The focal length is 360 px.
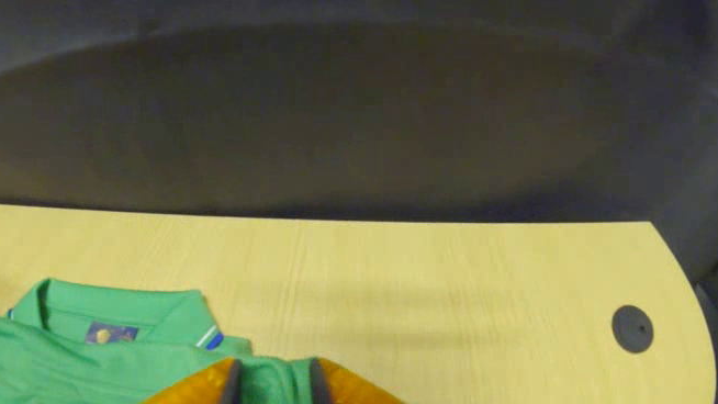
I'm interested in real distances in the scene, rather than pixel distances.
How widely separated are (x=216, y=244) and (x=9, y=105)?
0.832 feet

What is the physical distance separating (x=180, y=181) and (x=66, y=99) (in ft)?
0.43

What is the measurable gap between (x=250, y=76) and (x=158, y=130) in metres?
0.09

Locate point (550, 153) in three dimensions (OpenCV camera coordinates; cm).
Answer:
(16.3, -4.6, 25.9)

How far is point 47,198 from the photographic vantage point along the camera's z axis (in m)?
0.26

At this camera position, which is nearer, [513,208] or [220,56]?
[220,56]

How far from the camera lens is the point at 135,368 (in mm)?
148

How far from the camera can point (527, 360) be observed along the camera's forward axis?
0.608ft

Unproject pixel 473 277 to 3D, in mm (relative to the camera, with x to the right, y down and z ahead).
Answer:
(87, 61, 246)

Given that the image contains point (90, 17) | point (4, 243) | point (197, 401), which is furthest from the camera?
point (4, 243)

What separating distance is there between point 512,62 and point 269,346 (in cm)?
25.6

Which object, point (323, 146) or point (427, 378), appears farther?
point (323, 146)

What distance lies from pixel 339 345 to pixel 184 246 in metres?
0.15

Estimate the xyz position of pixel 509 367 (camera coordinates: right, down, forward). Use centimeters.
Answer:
(10.1, 11.2, 18.2)

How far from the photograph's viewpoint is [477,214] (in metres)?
0.31

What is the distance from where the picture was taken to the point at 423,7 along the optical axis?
17.8 centimetres

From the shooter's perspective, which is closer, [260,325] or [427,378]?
[427,378]

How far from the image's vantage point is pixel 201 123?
8.93 inches

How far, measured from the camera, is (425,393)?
166 mm

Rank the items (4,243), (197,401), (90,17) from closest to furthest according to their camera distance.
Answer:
(197,401) < (90,17) < (4,243)

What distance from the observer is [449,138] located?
249mm

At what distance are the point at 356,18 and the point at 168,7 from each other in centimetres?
11.8

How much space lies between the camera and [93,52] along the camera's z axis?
0.569 ft
